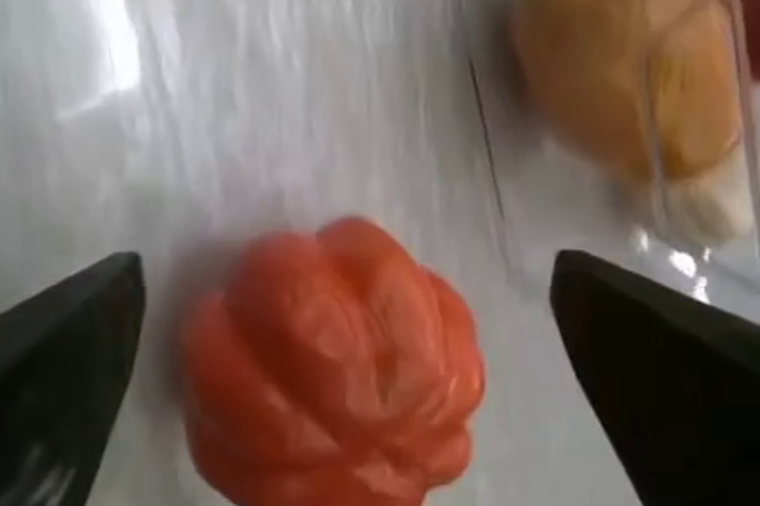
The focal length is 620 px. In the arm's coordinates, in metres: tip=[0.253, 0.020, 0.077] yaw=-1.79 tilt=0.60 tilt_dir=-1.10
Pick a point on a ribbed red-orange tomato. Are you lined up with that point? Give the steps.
Ribbed red-orange tomato: at (333, 373)
Spot straight below the gripper: (193, 240)
Gap right in the picture ≈ 0.015 m
Gap up in the picture ≈ -0.025 m
Picture right, in the arm's axes = (cos(yaw), sin(yaw)) = (cos(-1.79), sin(-1.79)) = (-0.217, -0.976)
Picture up, in the arm's axes = (-sin(yaw), cos(yaw)) = (0.976, -0.217)
Move = gap right × picture right + gap up × picture up = 0.015 × (-0.217, -0.976) + (-0.025) × (0.976, -0.217) = (-0.028, -0.009) m
Goal = tip + move = (0.253, 0.020) + (-0.028, -0.009) = (0.225, 0.011) m
Distance to move = √((-0.028)² + (-0.009)²) = 0.029 m
Lined up (within 0.02 m)? 0.029 ≥ 0.02, so no
